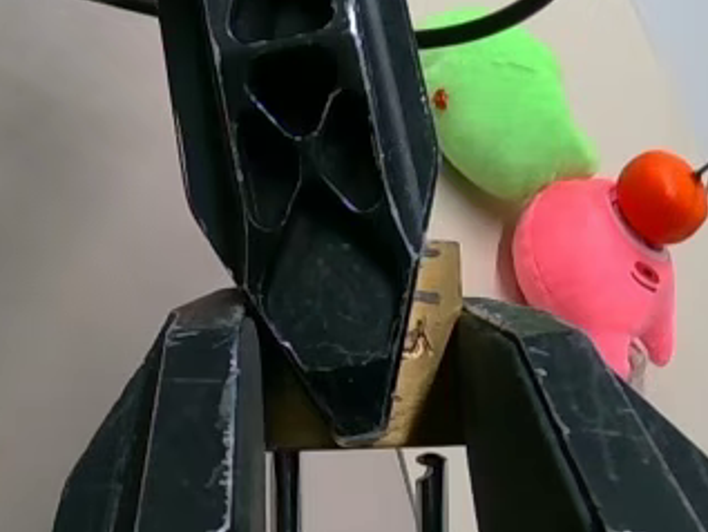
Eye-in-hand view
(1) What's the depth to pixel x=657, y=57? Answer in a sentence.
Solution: Pixel x=657, y=57 has a depth from the camera of 65.6 centimetres.
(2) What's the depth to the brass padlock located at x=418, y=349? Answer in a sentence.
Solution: The brass padlock located at x=418, y=349 has a depth from the camera of 10.3 centimetres.
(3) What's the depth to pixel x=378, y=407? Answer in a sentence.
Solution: Pixel x=378, y=407 has a depth from the camera of 9.8 centimetres.
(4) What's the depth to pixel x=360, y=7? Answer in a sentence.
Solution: Pixel x=360, y=7 has a depth from the camera of 10.0 centimetres.
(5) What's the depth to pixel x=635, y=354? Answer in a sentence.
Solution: Pixel x=635, y=354 has a depth from the camera of 41.9 centimetres.
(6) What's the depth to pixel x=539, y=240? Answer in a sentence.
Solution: Pixel x=539, y=240 has a depth from the camera of 39.7 centimetres.
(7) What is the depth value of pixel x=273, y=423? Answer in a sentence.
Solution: The camera is separated from pixel x=273, y=423 by 10.3 centimetres.
